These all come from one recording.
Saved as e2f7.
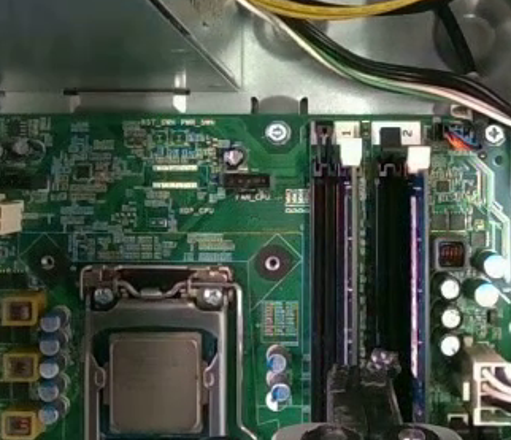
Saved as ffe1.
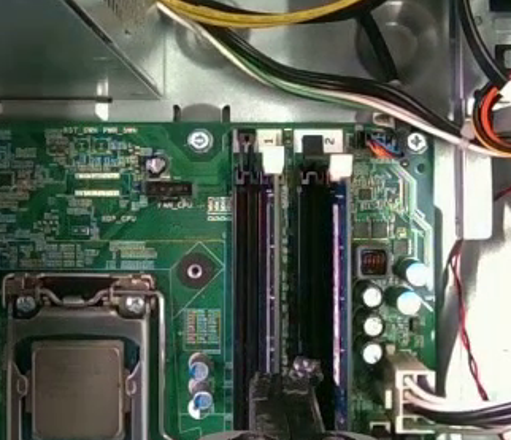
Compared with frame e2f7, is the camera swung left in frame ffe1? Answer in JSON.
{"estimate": "no"}
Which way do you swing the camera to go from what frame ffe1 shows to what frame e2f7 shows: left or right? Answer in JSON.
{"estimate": "left"}
